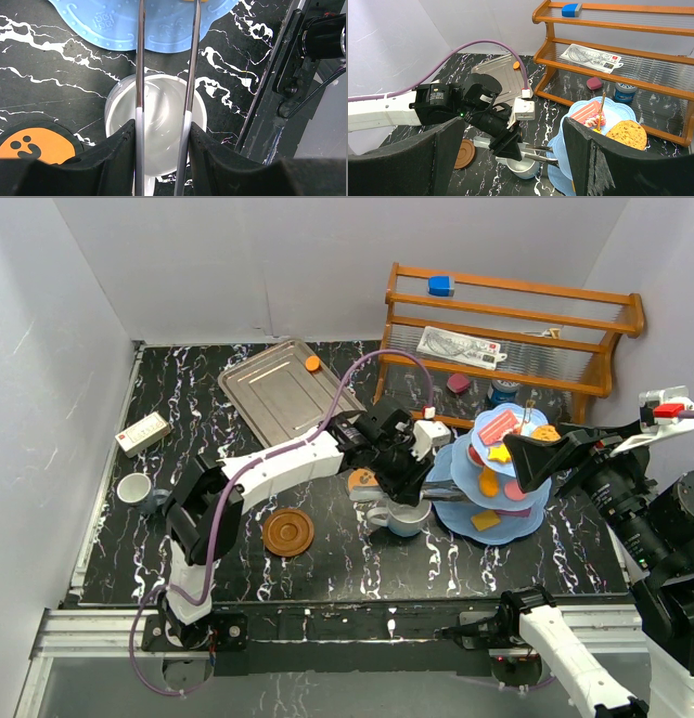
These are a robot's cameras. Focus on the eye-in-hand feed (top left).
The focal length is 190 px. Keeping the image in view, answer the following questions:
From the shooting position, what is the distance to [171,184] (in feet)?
0.91

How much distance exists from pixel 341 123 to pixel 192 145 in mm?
419

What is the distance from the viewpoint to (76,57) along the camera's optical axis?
0.686ft

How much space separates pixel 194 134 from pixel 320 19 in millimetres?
306

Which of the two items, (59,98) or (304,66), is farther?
(304,66)

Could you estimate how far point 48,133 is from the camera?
0.682ft

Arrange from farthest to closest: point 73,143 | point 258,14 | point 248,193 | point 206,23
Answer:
point 258,14
point 206,23
point 73,143
point 248,193

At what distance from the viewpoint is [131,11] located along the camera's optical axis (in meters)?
0.22

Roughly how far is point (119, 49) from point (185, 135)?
0.415 ft

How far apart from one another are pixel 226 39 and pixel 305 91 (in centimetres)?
17.7

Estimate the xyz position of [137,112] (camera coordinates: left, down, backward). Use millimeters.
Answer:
(23, 10, -127)

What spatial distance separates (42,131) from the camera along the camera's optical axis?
20.5 centimetres

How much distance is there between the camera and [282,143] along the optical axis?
342 mm

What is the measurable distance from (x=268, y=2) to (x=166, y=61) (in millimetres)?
179

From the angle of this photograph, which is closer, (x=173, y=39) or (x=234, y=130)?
(x=173, y=39)

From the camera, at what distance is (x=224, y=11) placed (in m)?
0.24

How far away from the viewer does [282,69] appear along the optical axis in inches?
12.23

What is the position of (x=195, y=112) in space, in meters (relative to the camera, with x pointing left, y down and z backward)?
(-0.020, 0.013, -0.177)

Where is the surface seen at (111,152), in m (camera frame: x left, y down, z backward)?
(0.027, 0.024, -0.084)

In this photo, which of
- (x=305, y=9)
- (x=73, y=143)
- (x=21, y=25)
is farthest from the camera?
(x=305, y=9)

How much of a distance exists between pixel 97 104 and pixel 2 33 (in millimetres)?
113

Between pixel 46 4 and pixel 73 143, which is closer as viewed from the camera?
pixel 46 4

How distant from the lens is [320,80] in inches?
13.71
